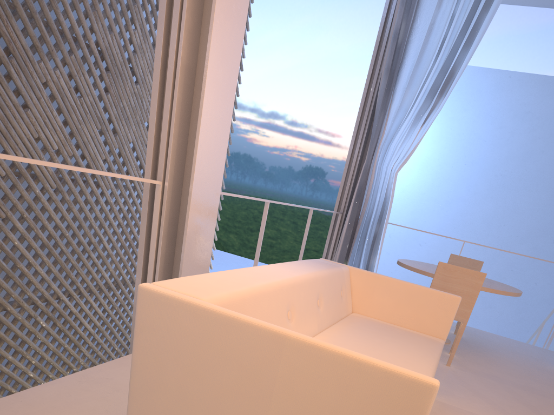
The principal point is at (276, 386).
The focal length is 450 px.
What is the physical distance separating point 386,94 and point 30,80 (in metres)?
1.90

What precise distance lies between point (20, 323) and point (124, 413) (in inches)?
159

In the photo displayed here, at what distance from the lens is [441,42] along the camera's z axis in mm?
2413

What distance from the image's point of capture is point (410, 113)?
2574 mm

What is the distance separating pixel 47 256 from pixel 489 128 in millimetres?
7658

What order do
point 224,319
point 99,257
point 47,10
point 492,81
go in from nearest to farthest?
point 224,319, point 47,10, point 99,257, point 492,81

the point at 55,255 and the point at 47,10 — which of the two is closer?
the point at 47,10

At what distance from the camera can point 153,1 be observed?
303 centimetres

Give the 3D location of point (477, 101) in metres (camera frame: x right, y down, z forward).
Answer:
(3.35, -4.77, 7.44)

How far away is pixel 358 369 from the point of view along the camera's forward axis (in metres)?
0.62

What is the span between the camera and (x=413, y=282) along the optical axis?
867cm

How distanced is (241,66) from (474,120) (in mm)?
4955

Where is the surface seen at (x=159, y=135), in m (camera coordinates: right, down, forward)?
(-0.32, -0.68, 1.20)

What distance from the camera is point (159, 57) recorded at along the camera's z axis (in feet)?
3.65

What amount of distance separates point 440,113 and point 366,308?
7.99 meters

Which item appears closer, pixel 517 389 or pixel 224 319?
pixel 224 319

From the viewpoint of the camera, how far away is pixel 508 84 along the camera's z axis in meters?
7.21

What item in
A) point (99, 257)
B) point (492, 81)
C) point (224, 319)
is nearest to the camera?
point (224, 319)

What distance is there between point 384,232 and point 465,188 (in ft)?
20.5

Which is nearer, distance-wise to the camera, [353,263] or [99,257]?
[353,263]

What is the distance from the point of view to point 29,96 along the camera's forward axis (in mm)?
2397

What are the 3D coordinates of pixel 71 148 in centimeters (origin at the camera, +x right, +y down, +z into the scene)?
(-128, -148, 276)

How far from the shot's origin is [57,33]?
95.4 inches
